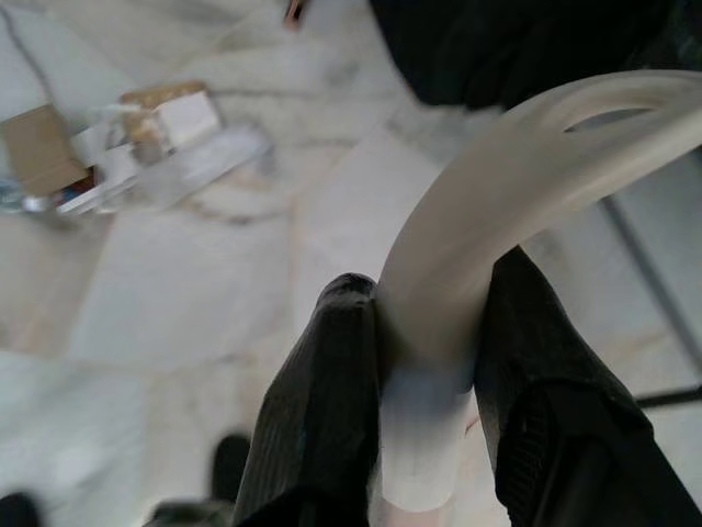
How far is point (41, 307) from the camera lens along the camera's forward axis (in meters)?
0.691

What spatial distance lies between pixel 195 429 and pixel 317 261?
319mm

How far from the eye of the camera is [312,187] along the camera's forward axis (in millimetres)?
805

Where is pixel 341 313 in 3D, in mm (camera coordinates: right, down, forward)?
(-1, 8, 68)

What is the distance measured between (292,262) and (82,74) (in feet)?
1.743

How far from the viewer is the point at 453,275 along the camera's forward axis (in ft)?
0.219

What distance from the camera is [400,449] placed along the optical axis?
3.86 inches

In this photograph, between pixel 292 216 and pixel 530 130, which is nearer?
pixel 530 130

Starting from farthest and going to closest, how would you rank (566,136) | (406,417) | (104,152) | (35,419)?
(104,152), (35,419), (406,417), (566,136)

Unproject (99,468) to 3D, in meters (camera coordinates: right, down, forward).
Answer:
(-0.355, 0.295, 0.628)

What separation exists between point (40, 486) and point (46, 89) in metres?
0.661

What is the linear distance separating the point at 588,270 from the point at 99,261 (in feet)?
2.845

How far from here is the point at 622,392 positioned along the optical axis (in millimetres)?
69

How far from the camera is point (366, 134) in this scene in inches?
33.34

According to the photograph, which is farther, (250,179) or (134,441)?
(250,179)

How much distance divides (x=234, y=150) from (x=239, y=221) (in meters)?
0.134

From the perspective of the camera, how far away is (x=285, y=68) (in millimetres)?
862

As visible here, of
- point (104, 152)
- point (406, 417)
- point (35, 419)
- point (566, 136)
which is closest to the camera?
point (566, 136)

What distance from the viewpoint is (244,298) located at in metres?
0.726

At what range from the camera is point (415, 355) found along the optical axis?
7.7 cm

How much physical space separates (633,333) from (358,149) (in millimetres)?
615

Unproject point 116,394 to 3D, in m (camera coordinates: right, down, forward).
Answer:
(-0.348, 0.201, 0.661)
